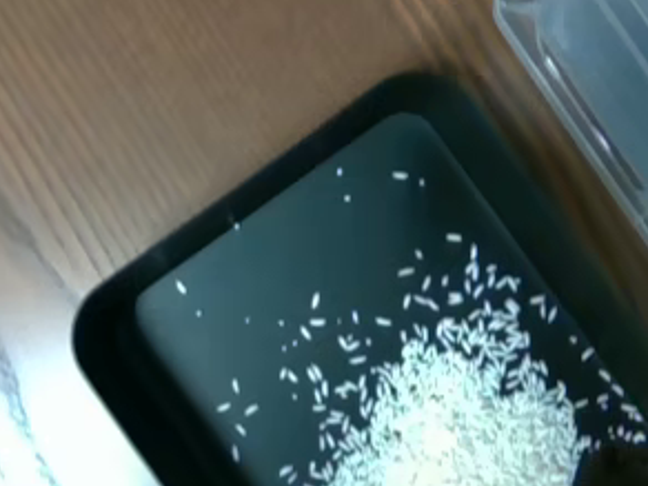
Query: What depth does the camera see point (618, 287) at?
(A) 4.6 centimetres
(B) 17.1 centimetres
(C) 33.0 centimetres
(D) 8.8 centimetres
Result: (C) 33.0 centimetres
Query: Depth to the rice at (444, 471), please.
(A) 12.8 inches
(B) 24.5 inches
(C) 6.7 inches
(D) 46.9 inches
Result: (A) 12.8 inches
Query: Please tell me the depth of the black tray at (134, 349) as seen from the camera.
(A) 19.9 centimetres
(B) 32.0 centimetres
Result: (B) 32.0 centimetres
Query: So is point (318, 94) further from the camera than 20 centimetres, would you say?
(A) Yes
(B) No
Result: (A) Yes
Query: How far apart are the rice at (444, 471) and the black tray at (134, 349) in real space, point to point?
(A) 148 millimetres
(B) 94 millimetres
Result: (A) 148 millimetres
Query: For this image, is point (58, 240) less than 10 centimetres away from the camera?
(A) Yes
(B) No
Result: (B) No
